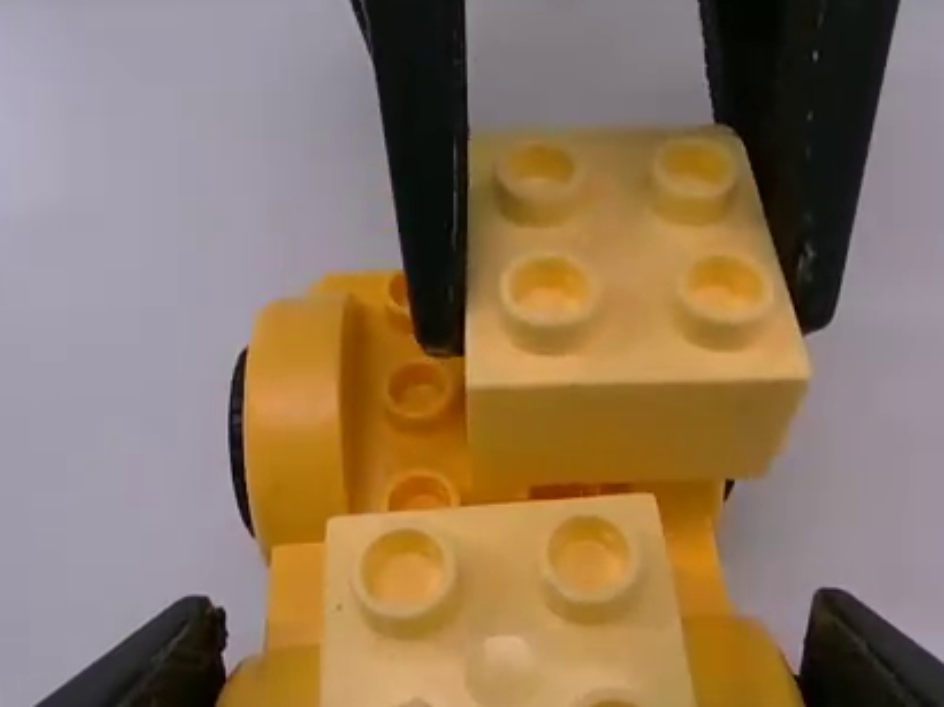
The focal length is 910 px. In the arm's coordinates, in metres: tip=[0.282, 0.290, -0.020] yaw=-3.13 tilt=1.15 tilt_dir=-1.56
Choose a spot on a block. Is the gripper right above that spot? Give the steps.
Block: pixel (634, 335)
Where the gripper would land: (518, 647)
Offset right in the picture ≈ 0.012 m
Offset up in the picture ≈ 0.021 m
Picture right, in the arm's axes = (cos(yaw), sin(yaw)) = (cos(-3.13), sin(-3.13)) = (-1.000, -0.012)
Picture up, in the arm's axes = (-sin(yaw), cos(yaw)) = (0.012, -1.000)
Move = offset right · picture right + offset up · picture up = 0.012 · (-1.000, -0.012) + 0.021 · (0.012, -1.000) = (-0.012, -0.021) m
Goal = tip + move = (0.282, 0.290) + (-0.012, -0.021) = (0.270, 0.269) m
Length of the move = √((-0.012)² + (-0.021)²) = 0.024 m
Lined up (within 0.02 m)? 0.024 ≥ 0.02, so no
